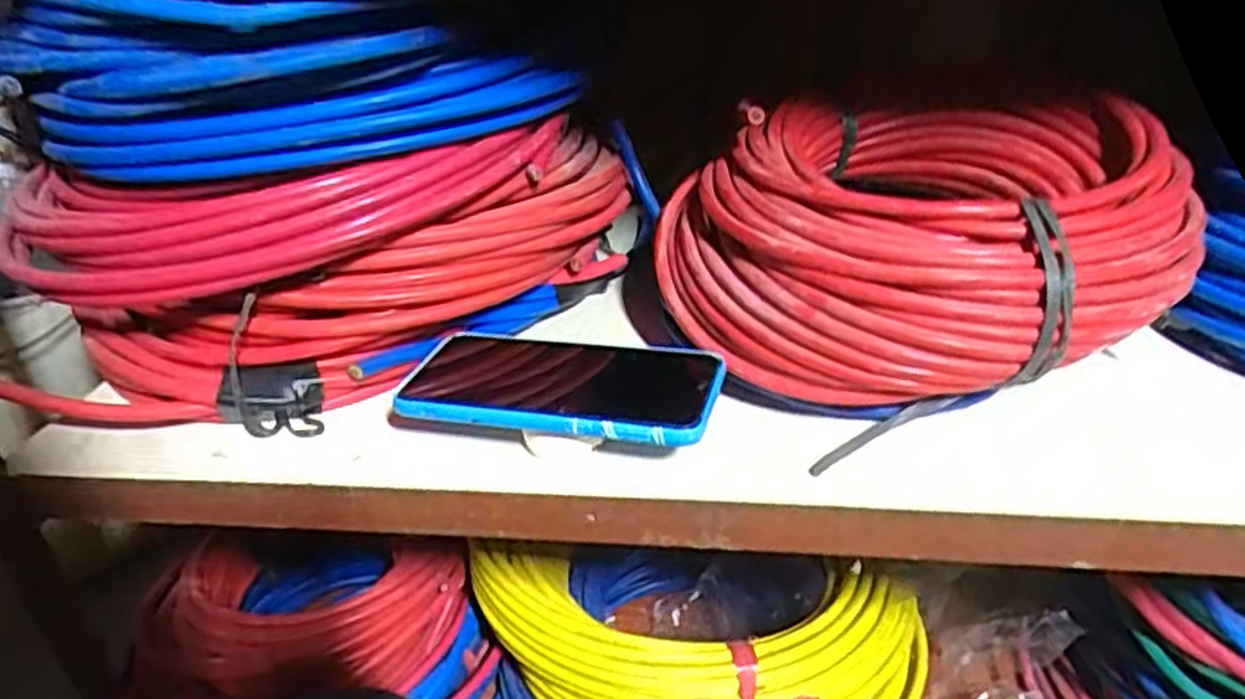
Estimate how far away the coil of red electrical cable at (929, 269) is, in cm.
45.6
